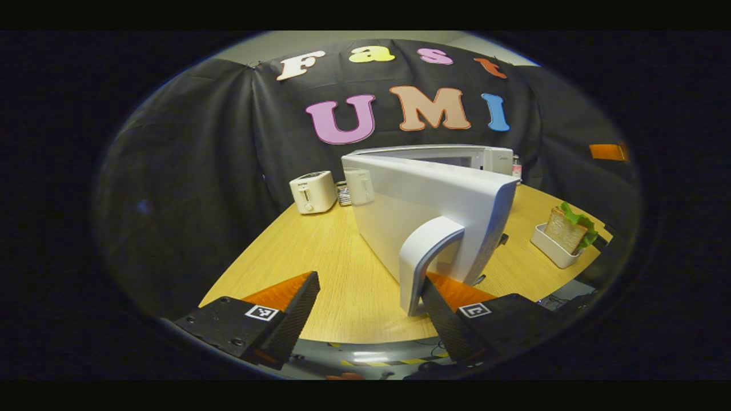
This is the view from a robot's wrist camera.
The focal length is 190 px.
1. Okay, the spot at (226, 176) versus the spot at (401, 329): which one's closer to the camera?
the spot at (401, 329)
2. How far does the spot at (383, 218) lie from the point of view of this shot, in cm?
approximately 24.7 centimeters
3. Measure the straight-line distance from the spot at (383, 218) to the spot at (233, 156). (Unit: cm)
approximately 75.7 centimeters
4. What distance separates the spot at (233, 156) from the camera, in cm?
approximately 60.6 centimeters
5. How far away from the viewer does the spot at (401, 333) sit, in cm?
approximately 18.8 centimeters
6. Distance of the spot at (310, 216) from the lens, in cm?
approximately 63.6 centimeters
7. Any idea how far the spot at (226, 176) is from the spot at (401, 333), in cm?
approximately 82.4 centimeters
